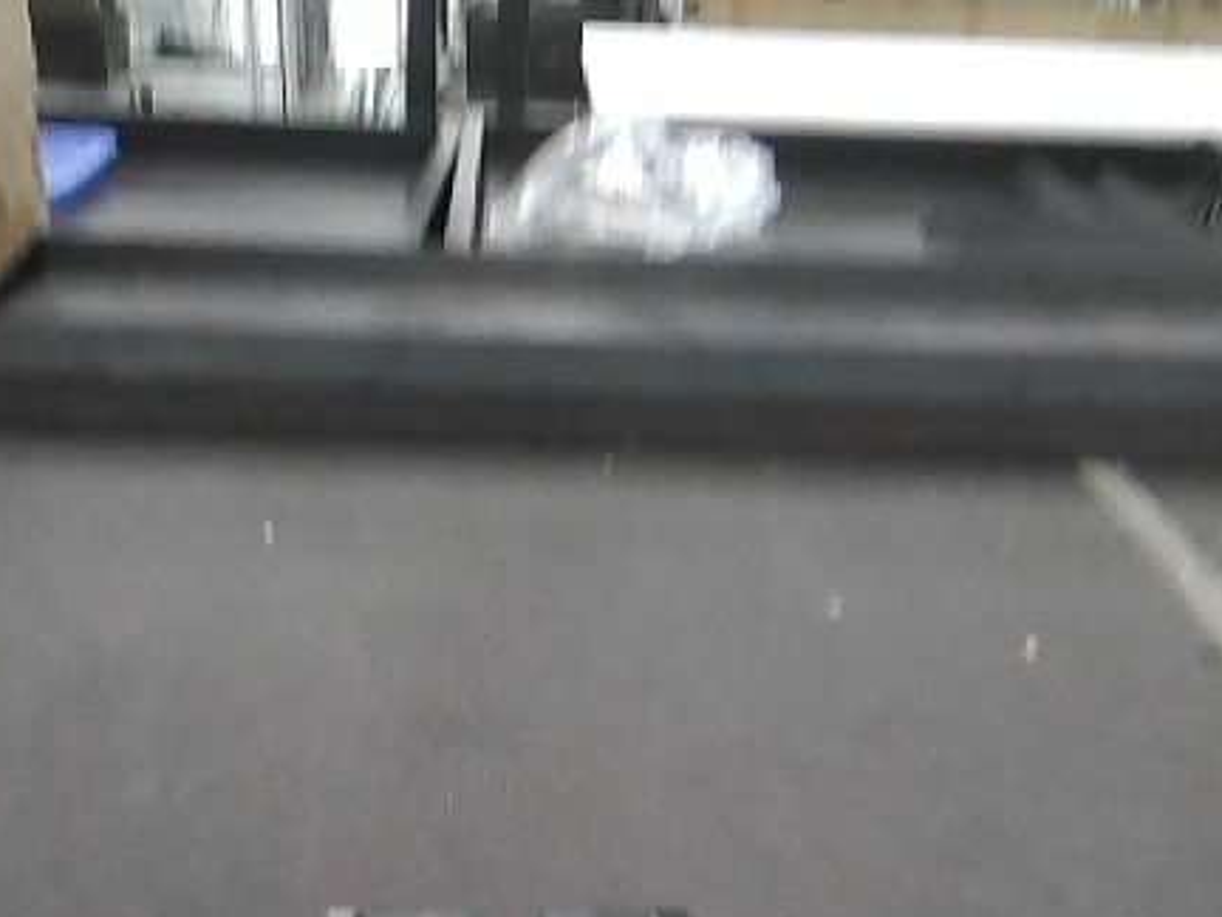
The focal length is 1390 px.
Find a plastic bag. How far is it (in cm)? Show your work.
Location: (660, 191)
Opposite edges: (518, 180), (778, 196)
Span in the image = √((778 − 518)² + (196 − 180)²) = 260 px
Physical span ≈ 28.8 cm
Depth = focal length × physical span ÷ span in the image = 1390 × 28.8 ÷ 260 = 154.0 cm
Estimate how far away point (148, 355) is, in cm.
83.2
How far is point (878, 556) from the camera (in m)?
0.763
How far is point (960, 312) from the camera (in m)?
1.078
